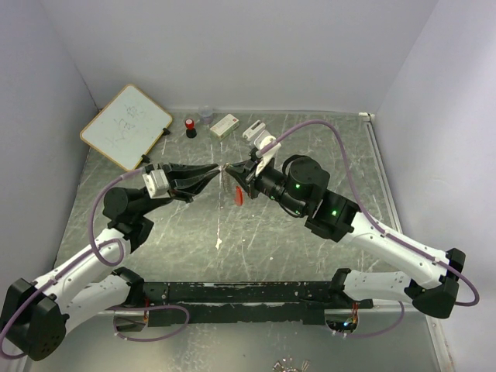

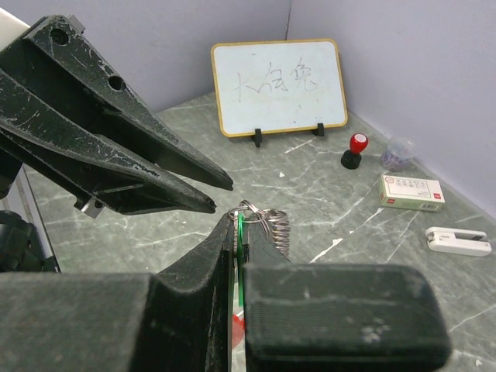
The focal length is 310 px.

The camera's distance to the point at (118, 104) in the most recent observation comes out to 160 mm.
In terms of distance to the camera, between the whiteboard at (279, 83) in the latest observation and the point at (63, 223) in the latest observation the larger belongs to the whiteboard at (279, 83) in the latest observation.
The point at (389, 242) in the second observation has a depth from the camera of 555 mm.
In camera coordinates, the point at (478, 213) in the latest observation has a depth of 606 mm.
